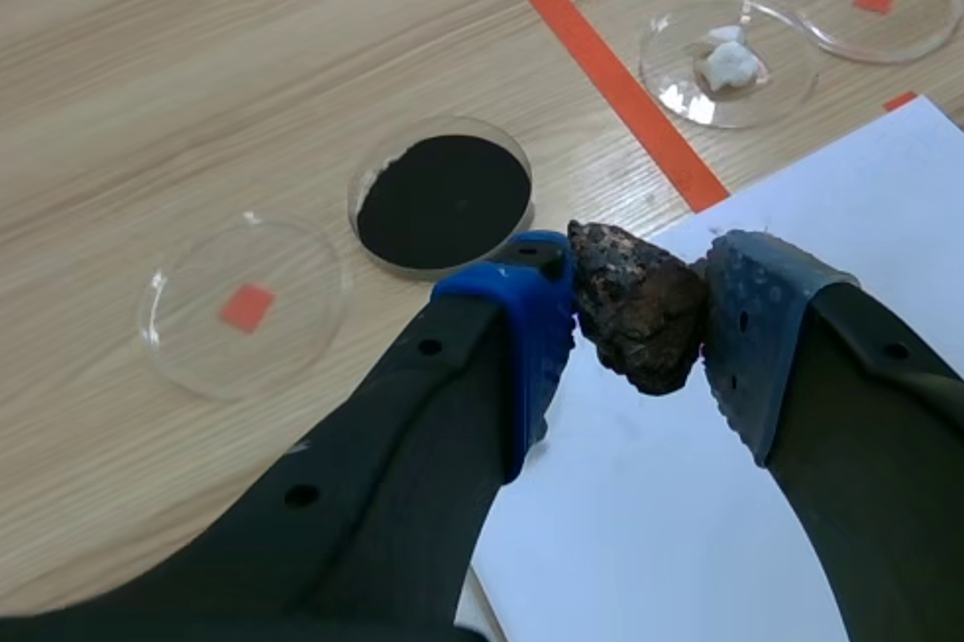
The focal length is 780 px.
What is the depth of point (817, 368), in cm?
11.2
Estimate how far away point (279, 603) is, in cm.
6.4
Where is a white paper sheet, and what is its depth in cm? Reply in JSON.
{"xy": [652, 578], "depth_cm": 28.3}
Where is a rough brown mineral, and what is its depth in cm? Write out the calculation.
Position in the image: (639, 297)
Edge pixels: (637, 238), (637, 387)
Apparent span = 387 - 238 = 149 px
Real span ≈ 3.0 cm
Distance from the camera = focal length × real span / apparent span = 780 × 3.0 / 149 = 15.7 cm
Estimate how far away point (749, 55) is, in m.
0.393
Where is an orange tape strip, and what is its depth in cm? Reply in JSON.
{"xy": [617, 85], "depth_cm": 40.2}
